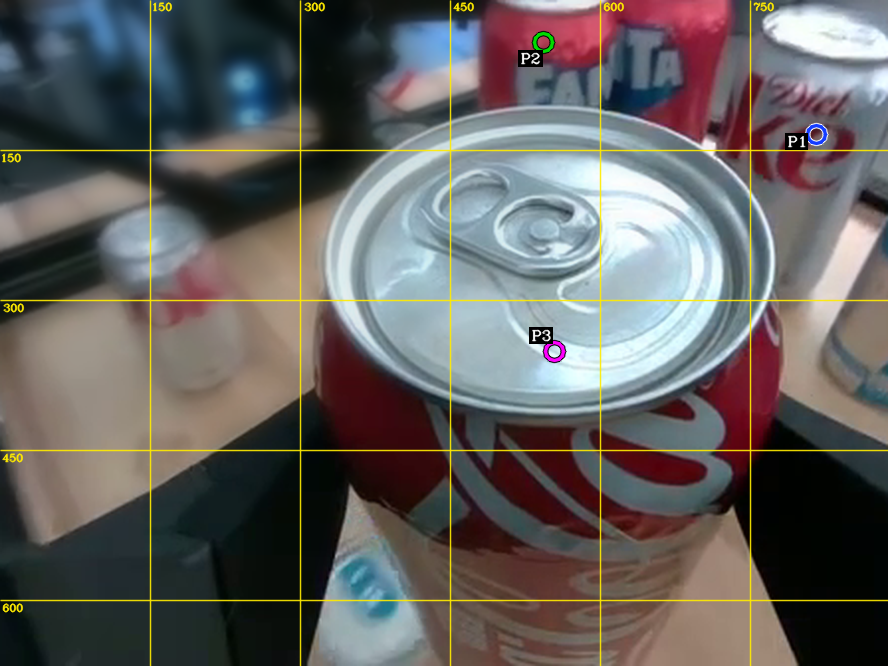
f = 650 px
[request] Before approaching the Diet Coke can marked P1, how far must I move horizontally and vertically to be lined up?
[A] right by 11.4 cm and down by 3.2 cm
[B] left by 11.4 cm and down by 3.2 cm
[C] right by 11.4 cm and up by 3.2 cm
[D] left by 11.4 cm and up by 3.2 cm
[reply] C
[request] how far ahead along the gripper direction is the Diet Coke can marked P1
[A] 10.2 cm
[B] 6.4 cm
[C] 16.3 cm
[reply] C
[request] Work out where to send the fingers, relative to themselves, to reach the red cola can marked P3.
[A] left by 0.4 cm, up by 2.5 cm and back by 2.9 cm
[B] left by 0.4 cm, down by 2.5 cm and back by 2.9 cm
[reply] A
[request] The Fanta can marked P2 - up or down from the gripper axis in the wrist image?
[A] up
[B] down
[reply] A
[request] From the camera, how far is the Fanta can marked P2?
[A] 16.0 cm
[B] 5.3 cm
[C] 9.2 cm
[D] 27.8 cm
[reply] D
